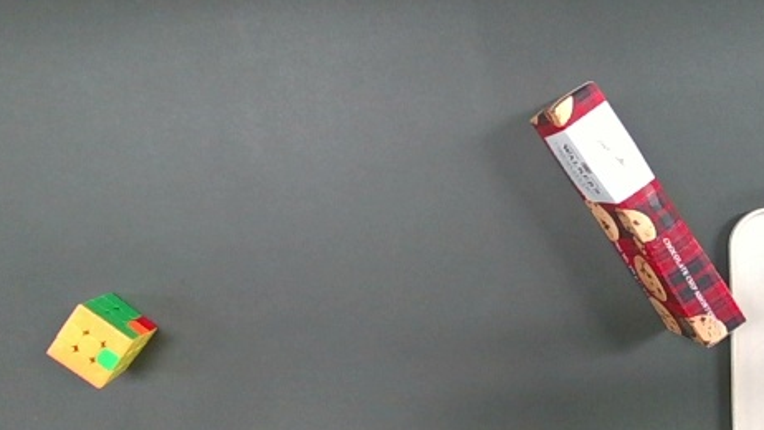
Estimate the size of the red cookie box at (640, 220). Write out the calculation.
True span: about 23.6 cm
Opposite edges: (562, 100), (719, 341)
Span in pixels = sqrt((719 - 562)^2 + (341 - 100)^2) = 288 px
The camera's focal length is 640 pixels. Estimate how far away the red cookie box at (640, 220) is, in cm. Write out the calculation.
Distance = focal length * true span / span in pixels = 640 * 23.6 / 288 = 52.4 cm
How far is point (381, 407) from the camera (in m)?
0.629
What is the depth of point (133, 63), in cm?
58.1
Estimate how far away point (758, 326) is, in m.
0.609
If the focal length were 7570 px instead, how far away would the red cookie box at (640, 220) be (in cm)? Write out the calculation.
Distance = focal length * true span / span in pixels = 7570 * 23.6 / 288 = 620.3 cm
